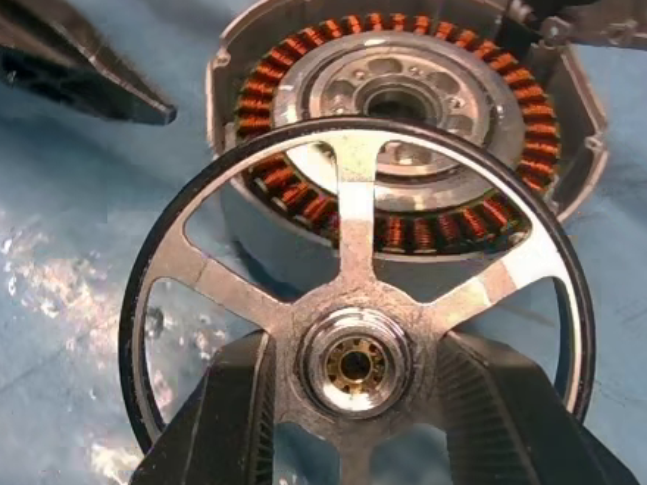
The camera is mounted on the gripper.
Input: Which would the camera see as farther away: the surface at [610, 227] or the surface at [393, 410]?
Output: The surface at [610, 227].
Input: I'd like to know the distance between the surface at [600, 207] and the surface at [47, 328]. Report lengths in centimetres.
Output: Approx. 15.2 cm.
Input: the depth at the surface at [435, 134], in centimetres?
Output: Approx. 10.2 cm.
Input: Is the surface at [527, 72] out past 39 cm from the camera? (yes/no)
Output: No.
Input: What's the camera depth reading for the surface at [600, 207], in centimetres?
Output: Approx. 17.1 cm.
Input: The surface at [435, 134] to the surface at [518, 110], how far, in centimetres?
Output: Approx. 5.7 cm.
